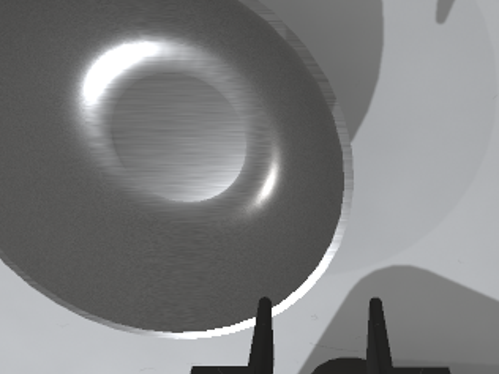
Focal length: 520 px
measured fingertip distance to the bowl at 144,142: 110 millimetres
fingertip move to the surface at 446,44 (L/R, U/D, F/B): Right: 43 millimetres, up: 59 millimetres, forward: 83 millimetres
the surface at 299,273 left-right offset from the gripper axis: Left: 8 millimetres
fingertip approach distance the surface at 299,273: 51 millimetres
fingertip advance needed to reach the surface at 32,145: 72 millimetres
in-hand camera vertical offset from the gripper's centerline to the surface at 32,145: Up: 25 millimetres
